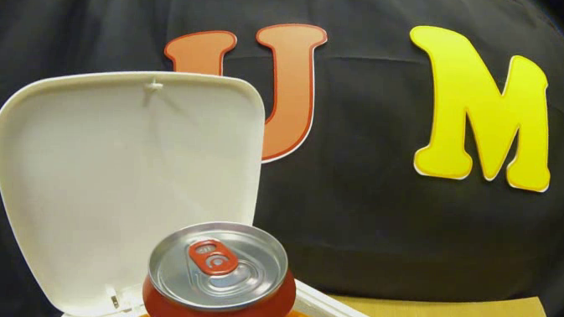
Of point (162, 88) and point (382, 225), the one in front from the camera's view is point (162, 88).
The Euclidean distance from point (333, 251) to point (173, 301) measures 42.8cm.
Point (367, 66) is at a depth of 40.6cm.
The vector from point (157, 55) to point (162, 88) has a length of 42.0cm.
